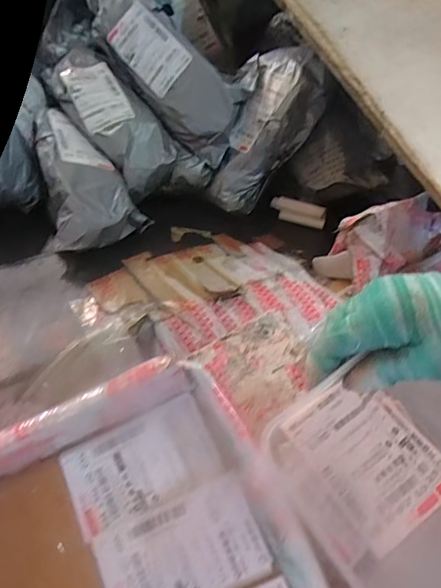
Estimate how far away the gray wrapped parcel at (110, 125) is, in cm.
69.7
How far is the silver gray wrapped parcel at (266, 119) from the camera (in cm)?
70.3
